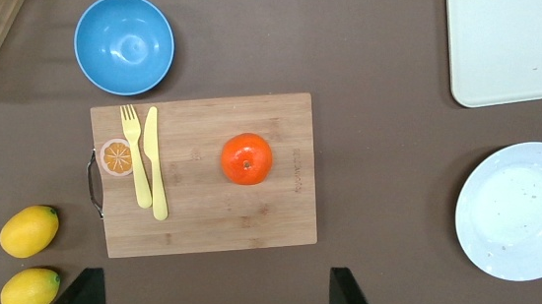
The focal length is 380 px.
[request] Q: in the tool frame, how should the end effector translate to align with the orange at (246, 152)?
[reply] 15 millimetres right / 2 millimetres up
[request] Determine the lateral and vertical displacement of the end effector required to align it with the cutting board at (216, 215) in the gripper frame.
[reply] 31 millimetres left / 104 millimetres down
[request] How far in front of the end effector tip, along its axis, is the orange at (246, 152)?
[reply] roughly 359 millimetres
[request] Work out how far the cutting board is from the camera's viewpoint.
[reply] roughly 589 millimetres
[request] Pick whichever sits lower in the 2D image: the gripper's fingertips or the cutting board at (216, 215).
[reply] the gripper's fingertips
